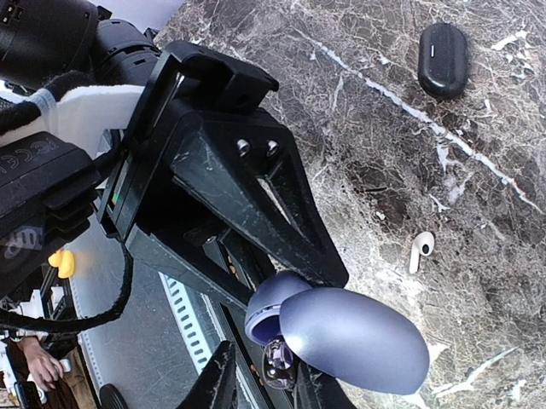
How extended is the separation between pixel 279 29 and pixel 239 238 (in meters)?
0.251

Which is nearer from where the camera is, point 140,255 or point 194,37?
point 140,255

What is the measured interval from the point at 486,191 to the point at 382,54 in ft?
0.462

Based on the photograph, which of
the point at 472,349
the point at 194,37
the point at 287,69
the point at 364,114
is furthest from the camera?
the point at 194,37

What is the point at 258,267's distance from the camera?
141 millimetres

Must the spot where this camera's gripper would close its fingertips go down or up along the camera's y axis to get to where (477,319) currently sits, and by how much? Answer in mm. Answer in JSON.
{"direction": "down", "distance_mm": 29}

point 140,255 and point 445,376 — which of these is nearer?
point 140,255

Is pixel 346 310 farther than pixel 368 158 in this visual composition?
No

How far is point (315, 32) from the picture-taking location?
25.6 centimetres

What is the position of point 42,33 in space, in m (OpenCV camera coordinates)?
(-0.098, -0.076, 0.087)

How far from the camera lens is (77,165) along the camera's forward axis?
0.067 meters

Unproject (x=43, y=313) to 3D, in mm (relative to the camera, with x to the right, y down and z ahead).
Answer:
(-662, 325, 661)

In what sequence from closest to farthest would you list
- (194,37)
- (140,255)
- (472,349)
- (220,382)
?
(220,382) → (140,255) → (472,349) → (194,37)

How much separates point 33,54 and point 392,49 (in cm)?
25.3

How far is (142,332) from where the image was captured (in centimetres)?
36.8

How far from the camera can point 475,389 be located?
14.8 cm

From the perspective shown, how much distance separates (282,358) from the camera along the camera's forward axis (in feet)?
0.263

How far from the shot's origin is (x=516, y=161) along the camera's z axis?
0.498ft

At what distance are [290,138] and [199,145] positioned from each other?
5.6 cm

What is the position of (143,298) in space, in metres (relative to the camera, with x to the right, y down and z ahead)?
(-0.168, 0.130, 0.369)

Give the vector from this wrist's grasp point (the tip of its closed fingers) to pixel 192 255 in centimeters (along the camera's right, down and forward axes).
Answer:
(-3.0, -3.2, 2.0)

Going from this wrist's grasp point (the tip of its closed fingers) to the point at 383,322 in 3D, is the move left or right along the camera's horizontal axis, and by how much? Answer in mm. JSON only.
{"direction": "right", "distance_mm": 32}

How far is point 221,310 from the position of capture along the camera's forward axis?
0.290 metres

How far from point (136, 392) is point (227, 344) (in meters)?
0.438

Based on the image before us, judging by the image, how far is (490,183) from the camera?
0.163 m

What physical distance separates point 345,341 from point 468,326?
0.162 meters

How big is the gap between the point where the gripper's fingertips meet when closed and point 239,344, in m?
0.204
